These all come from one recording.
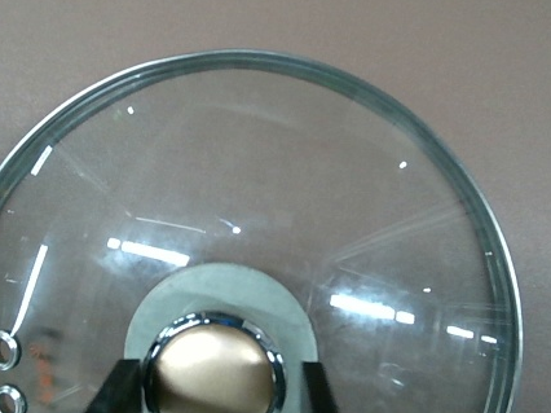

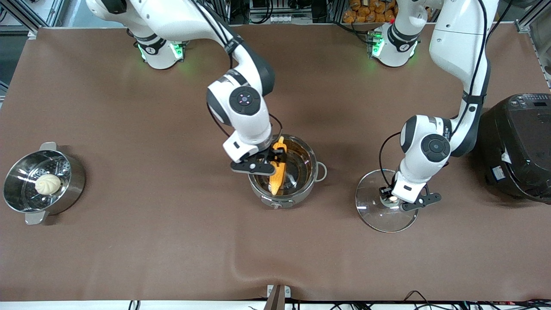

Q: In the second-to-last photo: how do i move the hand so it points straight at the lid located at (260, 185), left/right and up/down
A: 0.014 metres right / 0.070 metres up
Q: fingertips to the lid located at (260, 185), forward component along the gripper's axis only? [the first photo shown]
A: 0.056 metres
